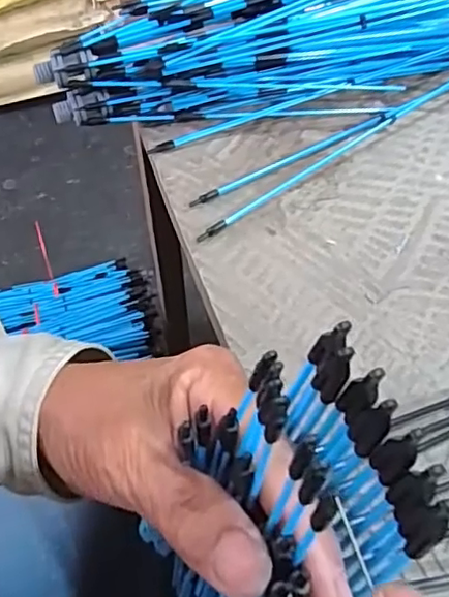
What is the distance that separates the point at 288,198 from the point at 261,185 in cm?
1.9

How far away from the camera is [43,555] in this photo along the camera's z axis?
1.555ft

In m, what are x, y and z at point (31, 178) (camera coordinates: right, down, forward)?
(-0.449, -0.281, 1.346)

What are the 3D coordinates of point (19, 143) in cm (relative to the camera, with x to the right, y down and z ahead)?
(-50.2, -37.9, 139.2)

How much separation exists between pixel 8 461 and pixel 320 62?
11.82 inches

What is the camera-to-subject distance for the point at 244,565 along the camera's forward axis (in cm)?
18.4

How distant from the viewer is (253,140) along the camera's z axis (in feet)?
1.30

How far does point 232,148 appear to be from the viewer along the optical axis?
391mm

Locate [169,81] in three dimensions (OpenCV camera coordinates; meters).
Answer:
(-0.034, -0.136, 0.358)

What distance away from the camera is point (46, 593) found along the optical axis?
470 mm

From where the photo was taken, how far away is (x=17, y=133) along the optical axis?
1404 mm

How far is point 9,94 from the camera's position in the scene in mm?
1407

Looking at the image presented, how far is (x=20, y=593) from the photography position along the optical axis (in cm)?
46.1

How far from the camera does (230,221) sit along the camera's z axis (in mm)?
359
